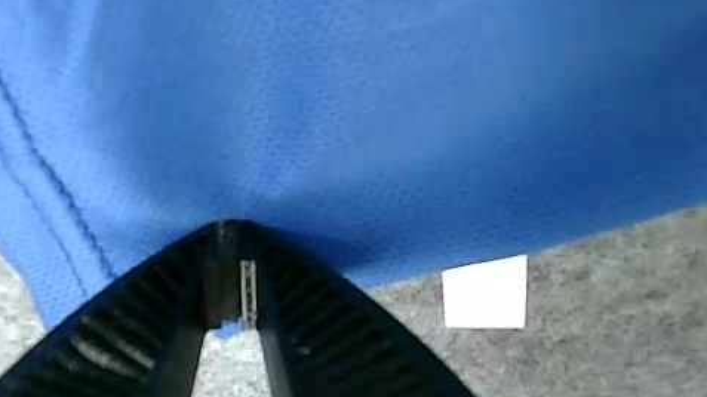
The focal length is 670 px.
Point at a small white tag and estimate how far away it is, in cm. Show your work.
Location: (485, 292)
Edge pixels: (443, 291), (525, 291)
Size in pixels = 525 − 443 = 82 px
Actual size ≈ 1.6 cm
Depth = focal length × actual size ÷ size in pixels = 670 × 1.6 ÷ 82 = 13.1 cm
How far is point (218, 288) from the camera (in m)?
0.12
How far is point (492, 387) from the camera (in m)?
0.14
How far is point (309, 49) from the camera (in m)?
0.10
